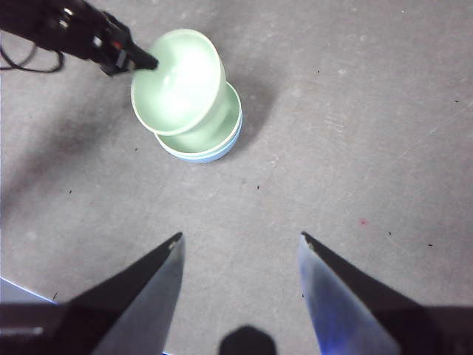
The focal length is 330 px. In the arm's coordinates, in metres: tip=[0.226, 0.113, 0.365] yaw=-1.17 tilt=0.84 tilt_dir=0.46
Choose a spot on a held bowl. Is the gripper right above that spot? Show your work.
Held bowl: pixel (178, 78)
Where the gripper would land: (257, 320)
Error right in the image: about -0.100 m
Error up in the image: about 0.285 m
Image right, in the arm's axes = (cos(yaw), sin(yaw)) = (cos(-1.17), sin(-1.17)) = (0.390, -0.921)
Image up, in the arm's axes = (-sin(yaw), cos(yaw)) = (0.921, 0.390)
Move = error right * image right + error up * image up = -0.100 * (0.390, -0.921) + 0.285 * (0.921, 0.390) = (0.223, 0.203) m
Goal = tip + move = (0.226, 0.113) + (0.223, 0.203) = (0.449, 0.316) m
Length of the move = sqrt(0.223^2 + 0.203^2) = 0.302 m
Lined up (within 0.02 m)? 0.302 >= 0.02, so no
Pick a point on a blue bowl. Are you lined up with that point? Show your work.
Blue bowl: pixel (213, 155)
Where the gripper would land: (257, 320)
Error right in the image: about -0.061 m
Error up in the image: about 0.216 m
Image right, in the arm's axes = (cos(yaw), sin(yaw)) = (cos(-1.17), sin(-1.17)) = (0.390, -0.921)
Image up, in the arm's axes = (-sin(yaw), cos(yaw)) = (0.921, 0.390)
Move = error right * image right + error up * image up = -0.061 * (0.390, -0.921) + 0.216 * (0.921, 0.390) = (0.175, 0.140) m
Goal = tip + move = (0.226, 0.113) + (0.175, 0.140) = (0.401, 0.253) m
Length of the move = sqrt(0.175^2 + 0.140^2) = 0.224 m
Lined up (within 0.02 m)? 0.224 >= 0.02, so no
